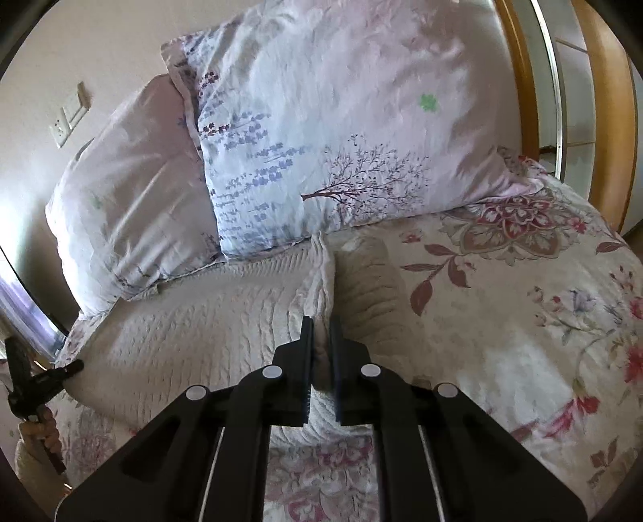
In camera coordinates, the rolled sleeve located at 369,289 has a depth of 8 inches.
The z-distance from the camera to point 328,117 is 9 inches.
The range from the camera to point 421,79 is 8 inches.
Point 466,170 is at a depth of 9 inches.
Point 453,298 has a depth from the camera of 7 inches.
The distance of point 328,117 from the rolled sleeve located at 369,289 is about 7 inches.
